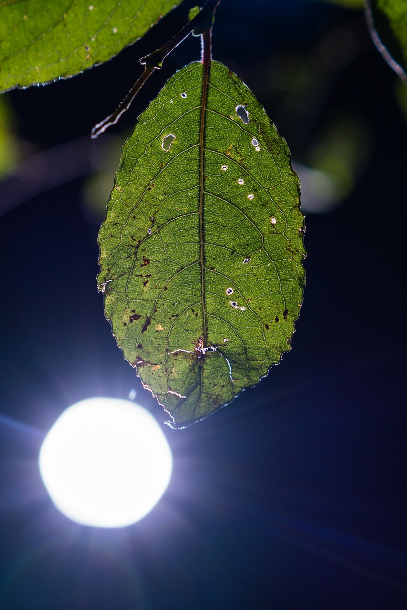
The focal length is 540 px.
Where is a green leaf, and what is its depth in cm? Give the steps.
Position in the image: (203, 244)
Edge pixels: (196, 420), (213, 64)
Span in the image = √((213 − 196)² + (420 − 64)²) = 356 px
Real span ≈ 7.2 cm
Depth = focal length × real span ÷ span in the image = 540 × 7.2 ÷ 356 = 10.9 cm
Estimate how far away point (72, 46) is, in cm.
9.0
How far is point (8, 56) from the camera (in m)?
0.090
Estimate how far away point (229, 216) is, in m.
0.108
